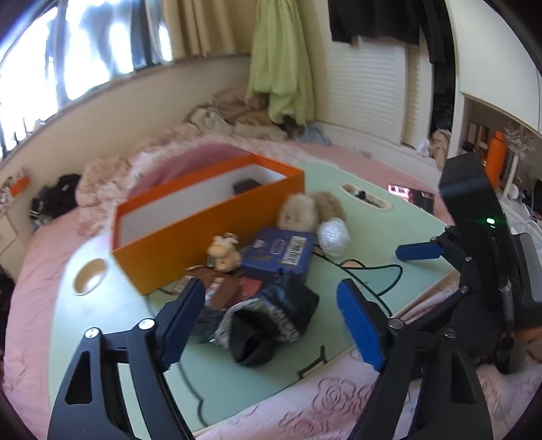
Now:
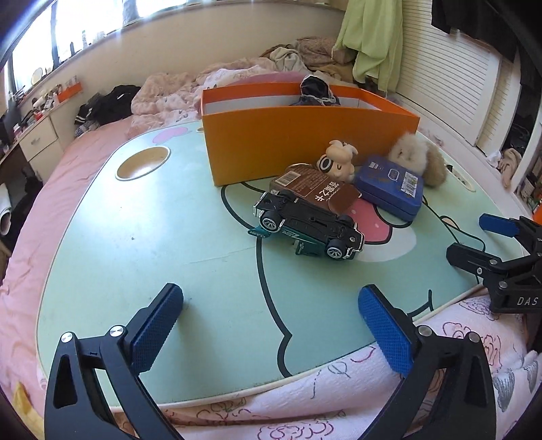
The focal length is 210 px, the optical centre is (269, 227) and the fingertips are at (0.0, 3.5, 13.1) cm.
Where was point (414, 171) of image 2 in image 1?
[303, 231]
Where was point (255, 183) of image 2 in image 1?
[168, 287]
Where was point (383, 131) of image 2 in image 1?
[266, 204]
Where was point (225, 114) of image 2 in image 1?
[125, 248]
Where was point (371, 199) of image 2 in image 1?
[258, 277]
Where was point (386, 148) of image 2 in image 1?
[273, 217]
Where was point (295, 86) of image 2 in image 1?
[194, 174]
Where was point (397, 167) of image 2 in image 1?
[284, 233]
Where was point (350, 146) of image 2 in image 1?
[228, 238]
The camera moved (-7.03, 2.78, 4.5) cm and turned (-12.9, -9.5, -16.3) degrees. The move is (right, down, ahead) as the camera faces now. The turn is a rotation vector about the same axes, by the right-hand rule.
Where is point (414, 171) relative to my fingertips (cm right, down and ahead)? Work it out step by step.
Same point in image 1: (303, 231)
Lens distortion: too large to triangulate
Depth by eye ≈ 17.4 cm
Right of the camera ≈ 15.0 cm
Down from the camera ≈ -5.9 cm
From the fingertips = (right, down, depth) − fingertips = (15.0, -5.9, 17.4) − (0.0, 3.5, 13.1) = (15.0, -9.4, 4.3) cm
Is that point where the fingertips would close? no
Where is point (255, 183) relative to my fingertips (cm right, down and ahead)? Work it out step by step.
Same point in image 1: (168, 287)
Lens distortion: too large to triangulate
Depth by eye ≈ 18.3 cm
Right of the camera = (x − centre x) × depth / focal length = (255 − 269) × 18.3 / 210 = -1.2 cm
Down from the camera = (y − centre y) × depth / focal length = (183 − 227) × 18.3 / 210 = -3.8 cm
From the fingertips = (right, down, depth) − fingertips = (-1.2, -3.8, 18.3) − (0.0, 3.5, 13.1) = (-1.2, -7.3, 5.2) cm
Is that point where the fingertips would close? no
